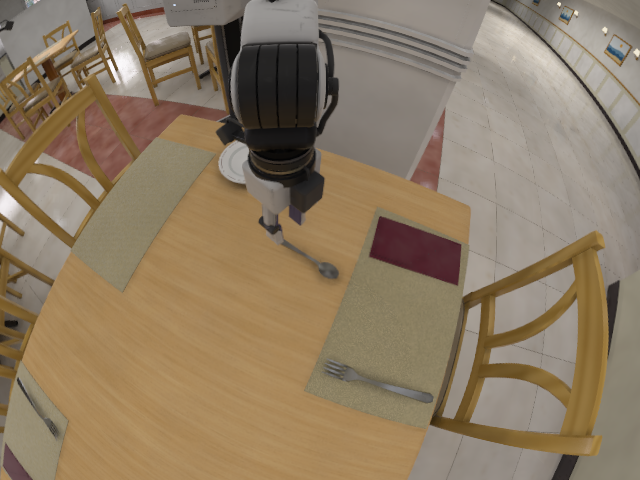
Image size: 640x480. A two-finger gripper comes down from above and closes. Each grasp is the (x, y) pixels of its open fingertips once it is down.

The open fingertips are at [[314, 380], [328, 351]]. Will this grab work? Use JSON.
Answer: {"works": false, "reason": "off_balance"}

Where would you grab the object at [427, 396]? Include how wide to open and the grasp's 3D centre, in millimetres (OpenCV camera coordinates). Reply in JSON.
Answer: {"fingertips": [[377, 394], [384, 375]], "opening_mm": 33, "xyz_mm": [94, 224, 371]}

